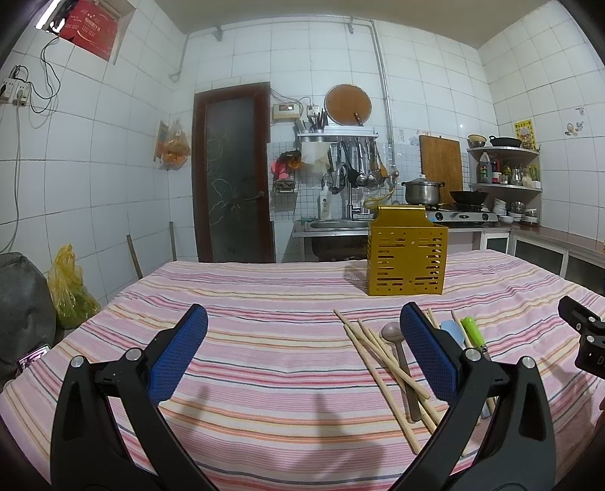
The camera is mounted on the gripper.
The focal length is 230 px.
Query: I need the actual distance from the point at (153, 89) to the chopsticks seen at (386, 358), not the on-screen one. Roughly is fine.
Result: Approximately 2.1 m.
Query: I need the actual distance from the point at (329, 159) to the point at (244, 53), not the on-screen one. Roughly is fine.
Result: Approximately 1.3 m.
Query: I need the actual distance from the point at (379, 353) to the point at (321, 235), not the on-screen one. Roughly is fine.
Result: Approximately 0.9 m.
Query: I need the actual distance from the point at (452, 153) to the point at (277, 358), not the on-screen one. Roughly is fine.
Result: Approximately 2.1 m.
